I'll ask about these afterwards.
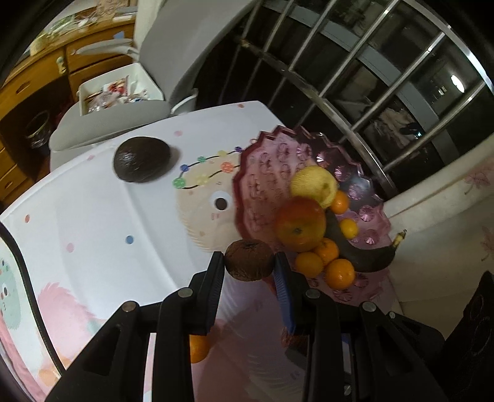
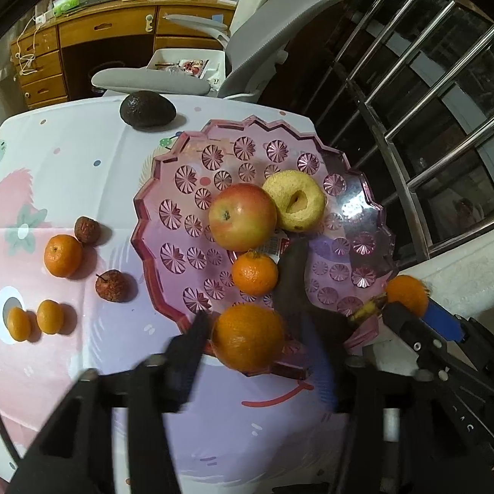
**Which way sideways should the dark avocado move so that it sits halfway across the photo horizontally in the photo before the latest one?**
right

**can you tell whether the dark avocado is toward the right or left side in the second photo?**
left

